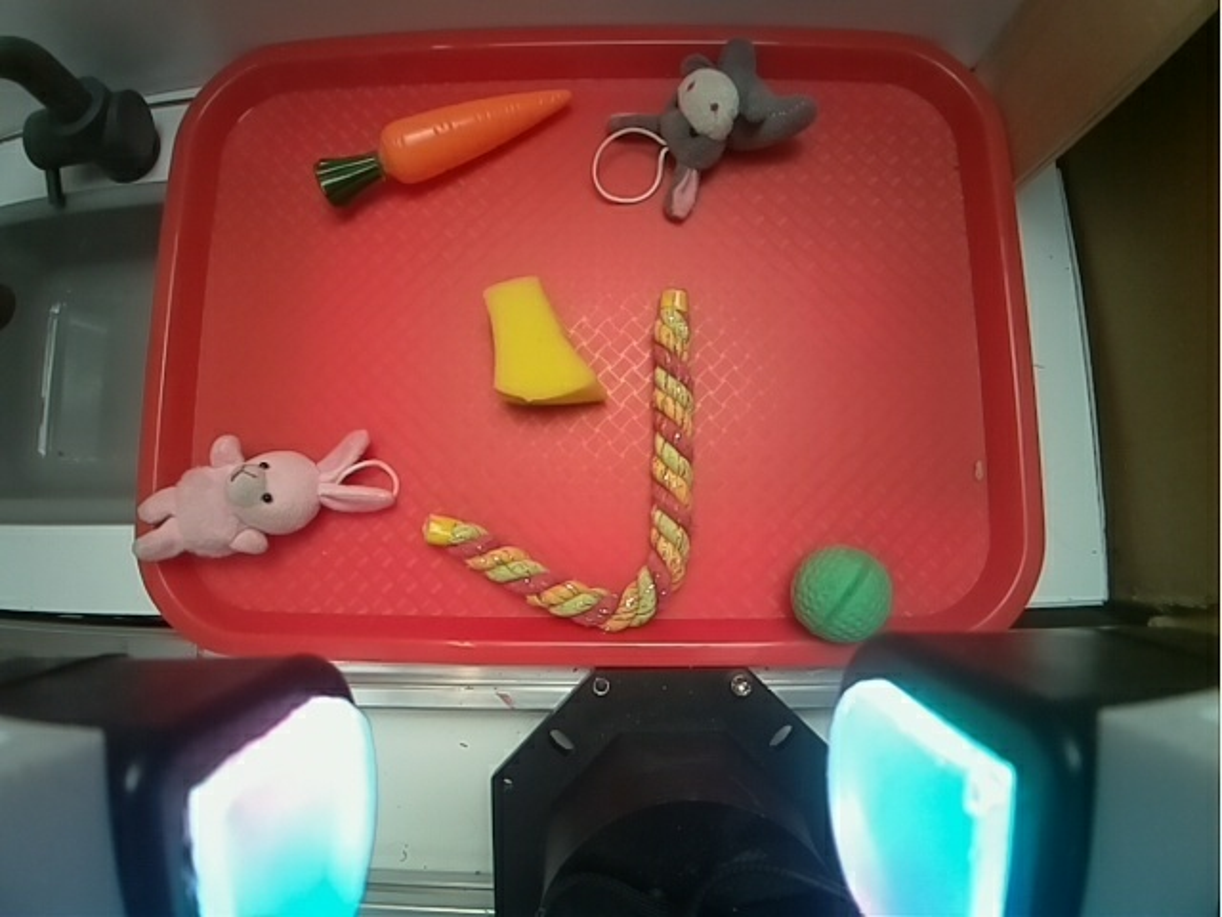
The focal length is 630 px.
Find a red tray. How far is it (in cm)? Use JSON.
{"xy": [841, 230], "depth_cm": 29.7}
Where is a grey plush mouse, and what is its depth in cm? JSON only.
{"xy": [711, 115], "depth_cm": 27.3}
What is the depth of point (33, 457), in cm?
30.9
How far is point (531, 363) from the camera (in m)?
0.266
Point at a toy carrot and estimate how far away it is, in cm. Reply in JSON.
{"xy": [449, 138], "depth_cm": 28.9}
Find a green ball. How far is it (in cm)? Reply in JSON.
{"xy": [842, 591], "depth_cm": 25.6}
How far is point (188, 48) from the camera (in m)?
0.304
